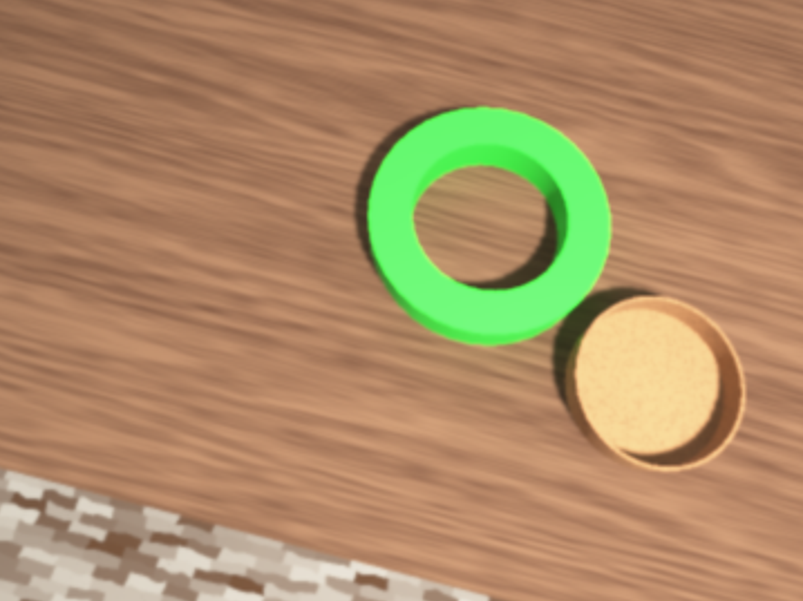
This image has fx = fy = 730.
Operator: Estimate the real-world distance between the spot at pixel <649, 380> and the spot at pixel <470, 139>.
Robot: about 0.144m
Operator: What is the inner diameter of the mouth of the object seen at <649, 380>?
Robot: about 0.075m
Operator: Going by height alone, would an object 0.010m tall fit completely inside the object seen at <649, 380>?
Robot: yes
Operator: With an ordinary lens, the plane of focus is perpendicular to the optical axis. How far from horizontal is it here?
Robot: about 15 deg
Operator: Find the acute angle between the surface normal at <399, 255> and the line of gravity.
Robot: about 0 deg
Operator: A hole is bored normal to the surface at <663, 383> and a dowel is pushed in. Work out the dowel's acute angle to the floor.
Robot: about 90 deg
